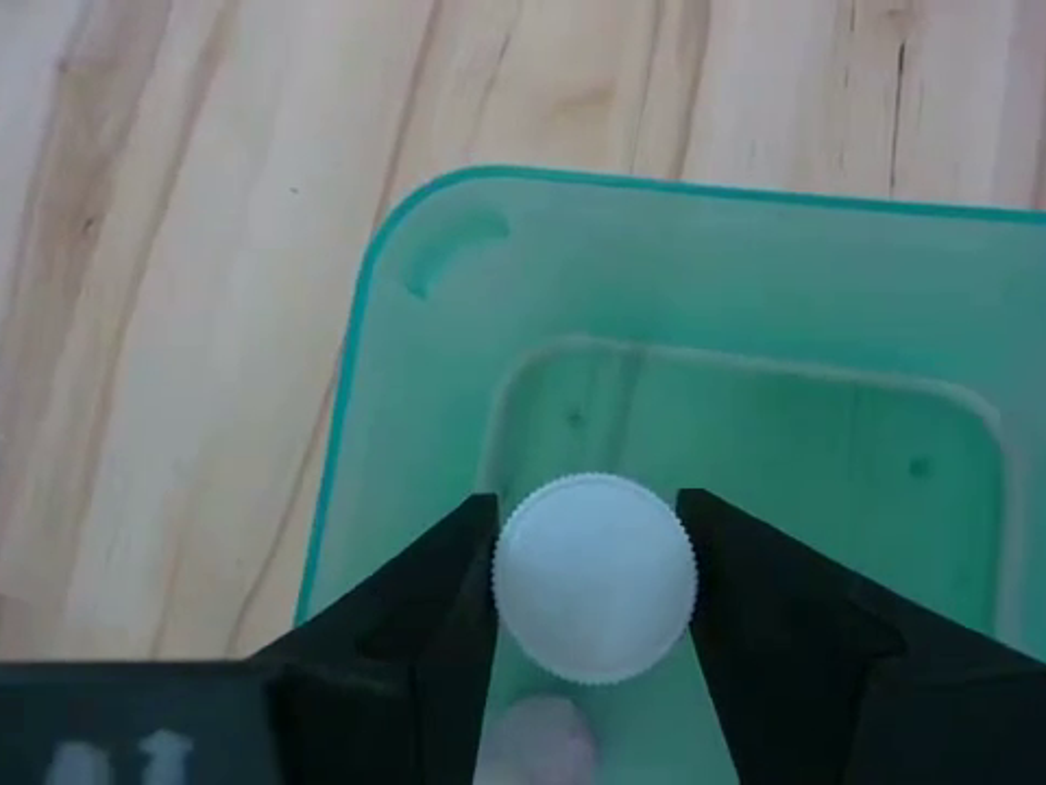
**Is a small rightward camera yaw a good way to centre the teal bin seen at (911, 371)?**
yes

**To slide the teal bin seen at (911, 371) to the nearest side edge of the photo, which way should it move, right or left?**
right

